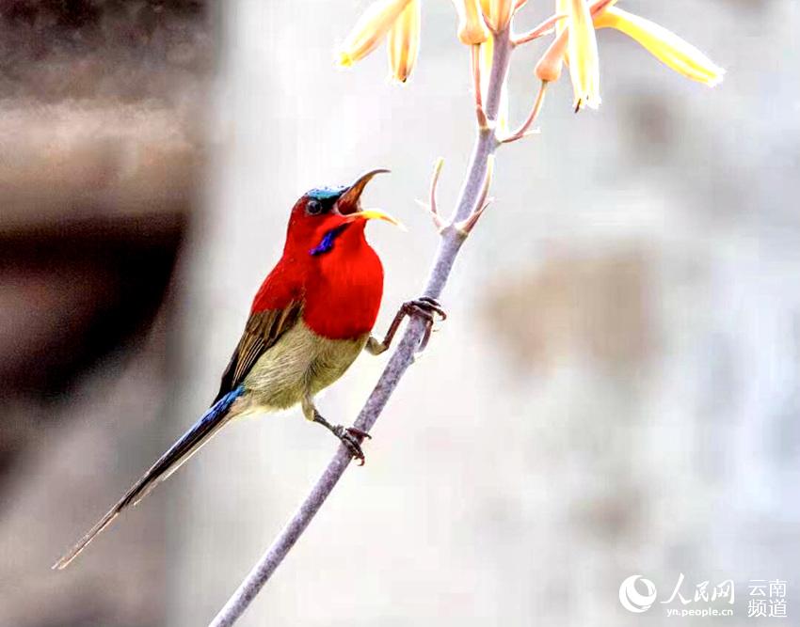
the bird at (296, 332) longest dimension	5.3 in
